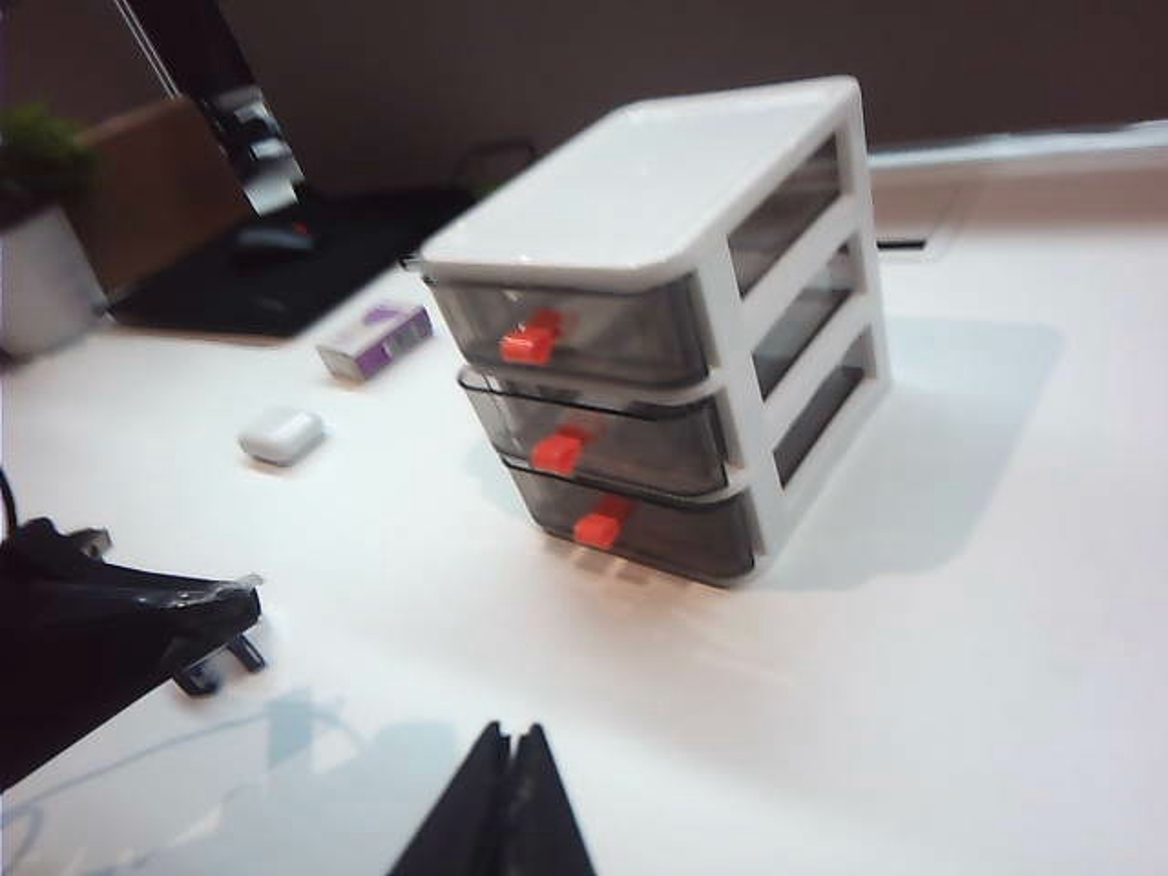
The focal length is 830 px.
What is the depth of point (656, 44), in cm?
68.7
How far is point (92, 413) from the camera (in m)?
0.755
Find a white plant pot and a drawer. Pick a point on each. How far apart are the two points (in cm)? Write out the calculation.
White plant pot: at (50, 292), depth ≈ 92.9 cm
Drawer: at (659, 448), depth ≈ 32.5 cm
Gap across the image ≈ 65.4 cm
Depth gap = 92.9 - 32.5 = 60.4 cm
Distance = √(gap across the image² + depth gap²) = √(65.4² + 60.4²) = 89.0 cm
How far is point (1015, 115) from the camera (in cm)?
58.1
